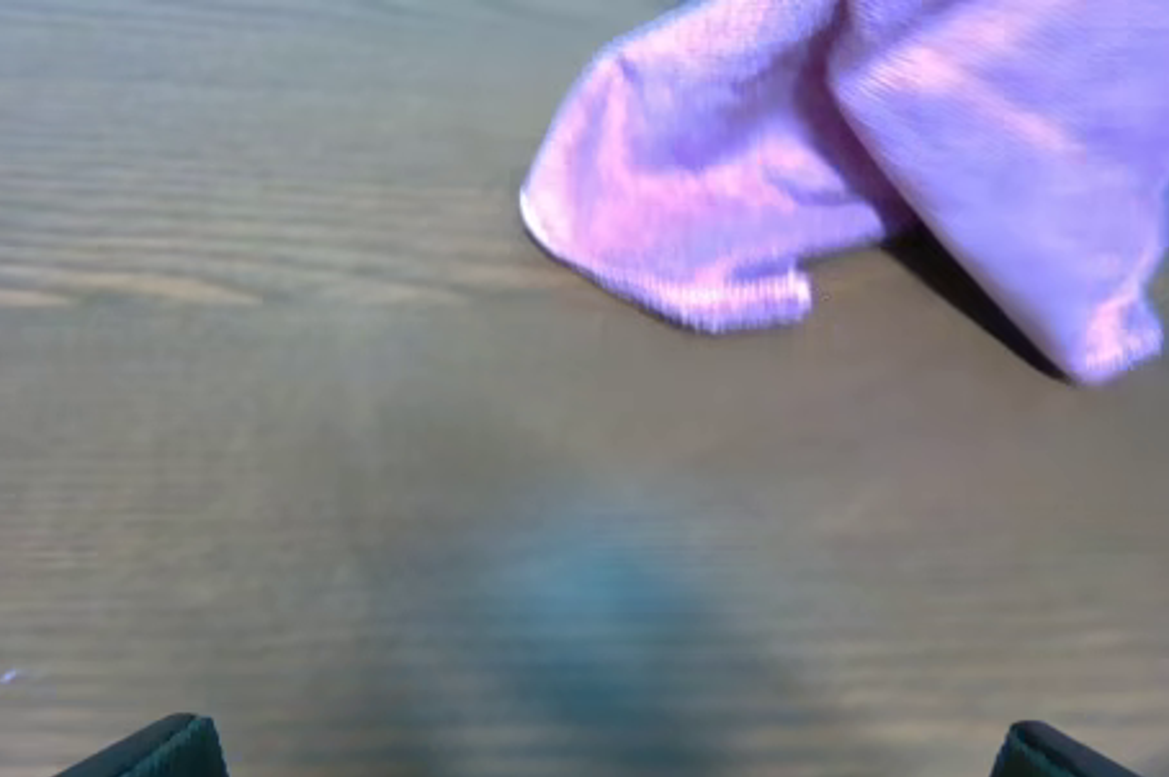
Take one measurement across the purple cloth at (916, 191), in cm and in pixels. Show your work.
Physical size ≈ 22.9 cm
Edges: (523, 191), (1167, 191)
Apparent size = 1167 - 523 = 644 px
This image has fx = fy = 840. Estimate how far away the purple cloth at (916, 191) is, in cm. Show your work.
Distance = focal length · physical size / apparent size = 840 · 22.9 / 644 = 29.9 cm
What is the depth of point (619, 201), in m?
0.31
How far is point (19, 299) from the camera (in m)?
0.28
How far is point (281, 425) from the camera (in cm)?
25.9
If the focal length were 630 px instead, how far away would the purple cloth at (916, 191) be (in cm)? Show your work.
Distance = focal length · physical size / apparent size = 630 · 22.9 / 644 = 22.4 cm
